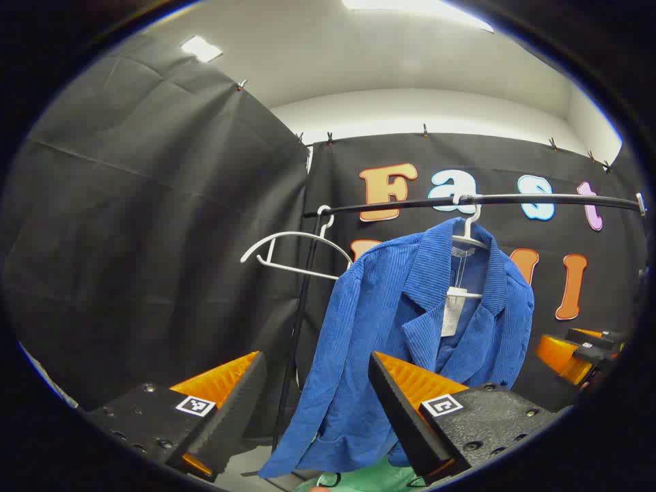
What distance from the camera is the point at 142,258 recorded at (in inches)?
17.27

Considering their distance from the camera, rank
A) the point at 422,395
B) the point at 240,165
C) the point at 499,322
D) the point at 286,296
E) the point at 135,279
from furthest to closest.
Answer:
1. the point at 286,296
2. the point at 240,165
3. the point at 135,279
4. the point at 499,322
5. the point at 422,395

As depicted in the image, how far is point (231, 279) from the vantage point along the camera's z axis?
0.743 m

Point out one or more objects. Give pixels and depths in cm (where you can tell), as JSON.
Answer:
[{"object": "white hanger", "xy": [467, 237]}, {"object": "black metal rail", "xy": [500, 199], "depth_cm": 29.6}, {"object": "blue corduroy jacket", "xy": [411, 328], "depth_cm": 25.2}, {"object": "empty hanger", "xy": [295, 249]}]

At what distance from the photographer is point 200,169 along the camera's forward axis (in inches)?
24.62

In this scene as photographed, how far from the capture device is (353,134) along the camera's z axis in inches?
50.20

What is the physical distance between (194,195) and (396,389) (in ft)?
2.492

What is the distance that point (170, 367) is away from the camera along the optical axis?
44.7cm

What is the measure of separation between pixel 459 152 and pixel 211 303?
1338mm

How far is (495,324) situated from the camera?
260mm

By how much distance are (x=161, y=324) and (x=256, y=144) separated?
926mm

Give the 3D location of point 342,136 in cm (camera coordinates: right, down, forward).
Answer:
(10.5, -84.8, 131.5)

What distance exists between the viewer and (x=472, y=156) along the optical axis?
83.7 centimetres

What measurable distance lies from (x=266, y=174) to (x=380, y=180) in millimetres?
564

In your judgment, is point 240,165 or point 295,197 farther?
point 295,197

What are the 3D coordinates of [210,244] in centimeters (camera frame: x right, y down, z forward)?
(-40.1, -0.8, 67.3)

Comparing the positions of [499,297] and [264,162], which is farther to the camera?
[264,162]

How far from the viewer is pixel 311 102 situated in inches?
104.31
